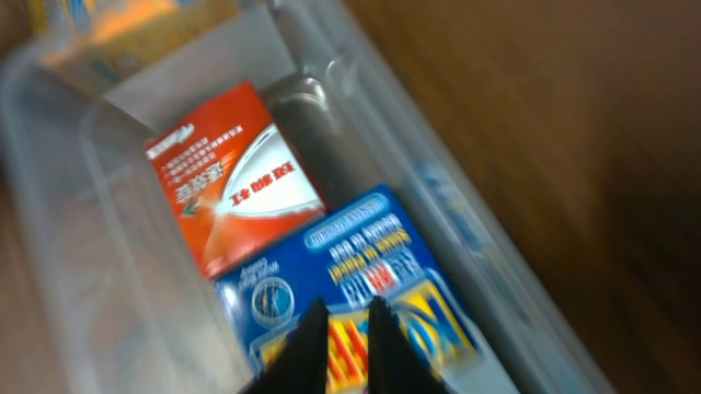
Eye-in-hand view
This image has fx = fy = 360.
Going by the image alone, is the blue pack at (356,257) on the right or the left of the container at (142,333)? -> right
In the image, does the blue pack at (356,257) appear up or down from the container at (142,333)? -> up
